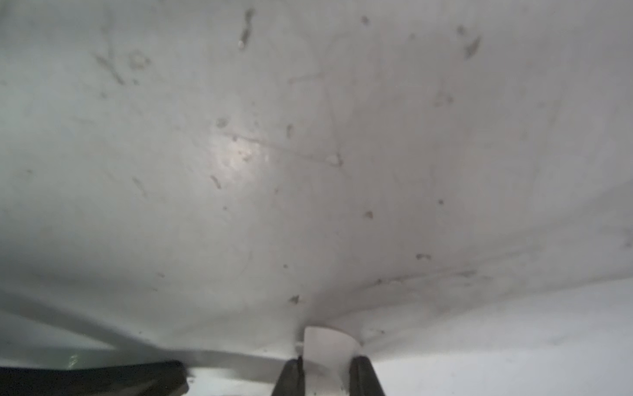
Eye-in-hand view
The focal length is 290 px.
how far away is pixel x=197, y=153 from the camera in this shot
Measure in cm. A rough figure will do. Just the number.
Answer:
6
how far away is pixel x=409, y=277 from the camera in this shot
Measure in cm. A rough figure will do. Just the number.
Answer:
7
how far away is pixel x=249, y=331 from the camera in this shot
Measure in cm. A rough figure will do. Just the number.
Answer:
9
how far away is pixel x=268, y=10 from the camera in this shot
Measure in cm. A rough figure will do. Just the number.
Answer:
5
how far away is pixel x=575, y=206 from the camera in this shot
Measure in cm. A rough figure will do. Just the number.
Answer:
6
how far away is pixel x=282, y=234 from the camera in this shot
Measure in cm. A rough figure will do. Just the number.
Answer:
7
